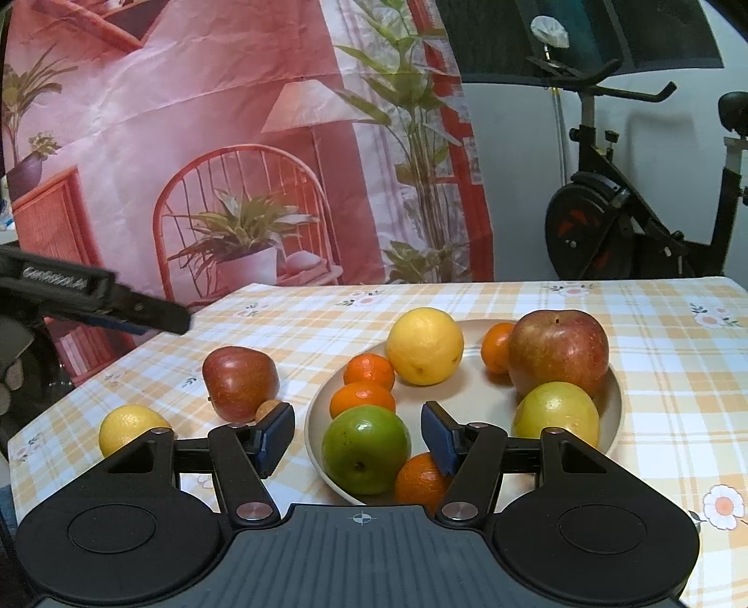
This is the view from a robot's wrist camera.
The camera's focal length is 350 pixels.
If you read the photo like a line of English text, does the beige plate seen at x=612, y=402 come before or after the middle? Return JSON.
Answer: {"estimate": "after"}
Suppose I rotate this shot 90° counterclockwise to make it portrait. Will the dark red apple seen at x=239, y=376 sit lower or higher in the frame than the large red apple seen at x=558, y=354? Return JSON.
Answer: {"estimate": "lower"}
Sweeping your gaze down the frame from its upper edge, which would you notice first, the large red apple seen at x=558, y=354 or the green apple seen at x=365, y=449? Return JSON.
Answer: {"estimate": "the large red apple"}
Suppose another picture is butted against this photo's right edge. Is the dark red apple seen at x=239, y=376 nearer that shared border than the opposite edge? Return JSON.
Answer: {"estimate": "no"}
